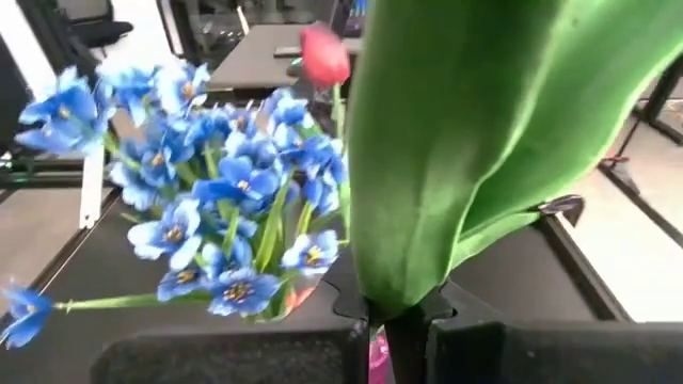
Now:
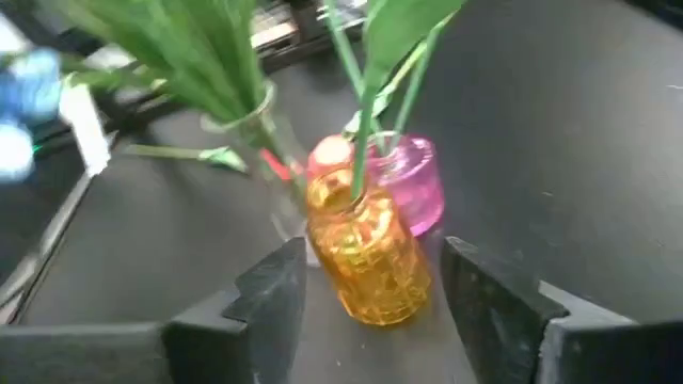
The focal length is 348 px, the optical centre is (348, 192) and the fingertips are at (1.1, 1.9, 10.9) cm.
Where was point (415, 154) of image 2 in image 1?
[380, 355]
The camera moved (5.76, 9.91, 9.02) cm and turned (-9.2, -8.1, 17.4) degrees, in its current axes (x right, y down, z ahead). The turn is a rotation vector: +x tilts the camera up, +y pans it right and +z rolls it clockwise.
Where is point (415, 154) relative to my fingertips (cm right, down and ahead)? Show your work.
Match in image 1: (380, 355)
Lens distortion: small
Corrected for the turn = (380, 355) rotated by (9.2, 8.1, -17.4) degrees = (465, 272)
Disparity in y = 272 − 154 = 118 px
Pixels from centre = 272 − 192 = 80 px
Depth = (focal length × move down − pixels from centre × move ahead) / disparity = (348 × 9.91 − 80 × 9.02) / 118 = (3448.68 − 721.6) / 118 = 2727.08 / 118 = 23.1 cm
Right of the camera = (x − centre x) × depth / focal length = (415 − 348) × 23.1 / 348 = 4.4 cm
Down from the camera = (y − centre y) × depth / focal length = (154 − 192) × 23.1 / 348 = -2.5 cm
From the fingertips = (right, down, depth) − fingertips = (4.4, -2.5, 23.1) − (1.1, 1.9, 10.9) = (3.3, -4.4, 12.2) cm
If I closed now, would that point be between the fingertips? no
